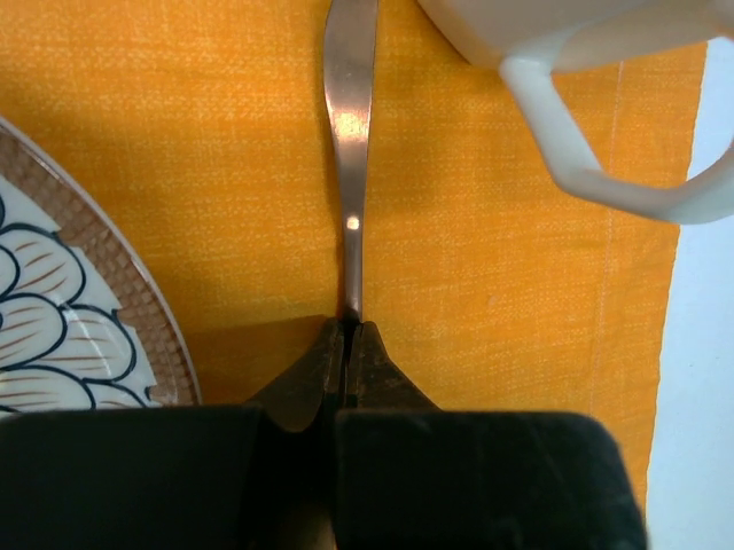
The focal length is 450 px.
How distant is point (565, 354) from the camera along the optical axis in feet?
0.634

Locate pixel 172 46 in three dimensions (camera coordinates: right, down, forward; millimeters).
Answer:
(-53, -64, 120)

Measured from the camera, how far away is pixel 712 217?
0.257ft

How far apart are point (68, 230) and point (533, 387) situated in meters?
0.175

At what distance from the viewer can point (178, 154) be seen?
0.125 metres

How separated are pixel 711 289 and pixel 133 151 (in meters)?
0.262

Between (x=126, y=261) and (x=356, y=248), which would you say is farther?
(x=356, y=248)

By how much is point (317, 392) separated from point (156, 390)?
51 mm

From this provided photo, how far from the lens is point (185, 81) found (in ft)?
0.402

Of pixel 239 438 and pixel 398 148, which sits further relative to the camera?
pixel 398 148

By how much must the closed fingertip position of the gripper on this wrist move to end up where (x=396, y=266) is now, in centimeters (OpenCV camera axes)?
(1.5, -2.1, 0.7)

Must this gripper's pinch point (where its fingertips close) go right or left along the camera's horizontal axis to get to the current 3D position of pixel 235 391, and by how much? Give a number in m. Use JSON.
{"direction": "left", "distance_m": 0.037}

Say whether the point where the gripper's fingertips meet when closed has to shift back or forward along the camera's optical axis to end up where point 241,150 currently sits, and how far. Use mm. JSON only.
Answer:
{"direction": "back", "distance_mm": 18}

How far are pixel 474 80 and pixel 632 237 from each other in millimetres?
102

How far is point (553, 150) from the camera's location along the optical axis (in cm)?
10.7

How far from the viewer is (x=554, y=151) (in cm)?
10.6

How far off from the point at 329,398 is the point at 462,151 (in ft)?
0.351

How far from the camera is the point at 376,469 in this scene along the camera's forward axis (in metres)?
0.031

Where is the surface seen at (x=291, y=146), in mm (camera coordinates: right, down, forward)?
(-24, -41, 136)

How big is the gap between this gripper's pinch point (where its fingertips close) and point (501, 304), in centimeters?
6.4

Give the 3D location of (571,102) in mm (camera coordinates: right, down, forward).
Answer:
(77, -68, 169)

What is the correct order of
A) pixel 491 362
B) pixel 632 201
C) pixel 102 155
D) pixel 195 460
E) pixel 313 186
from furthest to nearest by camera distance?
pixel 491 362 → pixel 313 186 → pixel 102 155 → pixel 632 201 → pixel 195 460

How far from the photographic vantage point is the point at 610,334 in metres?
0.202

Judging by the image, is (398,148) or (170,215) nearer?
(170,215)

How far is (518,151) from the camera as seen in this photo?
165 mm

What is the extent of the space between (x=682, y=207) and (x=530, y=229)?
0.097 metres

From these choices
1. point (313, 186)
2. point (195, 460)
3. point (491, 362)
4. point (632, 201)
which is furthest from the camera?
point (491, 362)
